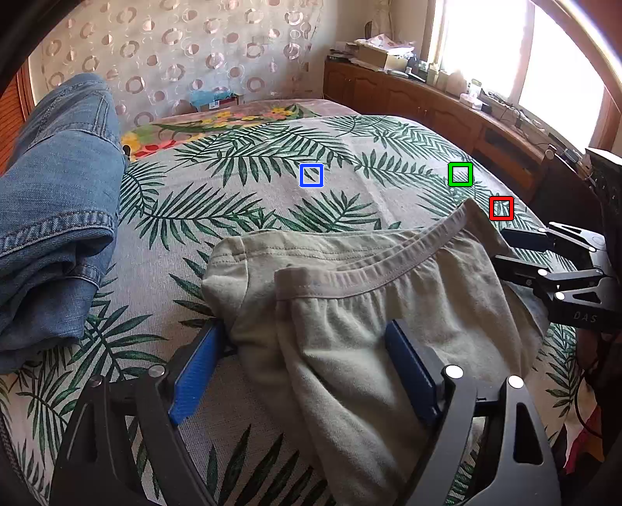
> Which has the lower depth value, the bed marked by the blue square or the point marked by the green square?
The bed marked by the blue square is nearer the lens.
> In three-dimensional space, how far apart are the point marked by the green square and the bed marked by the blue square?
Approximately 8.0 inches.
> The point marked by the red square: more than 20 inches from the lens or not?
no
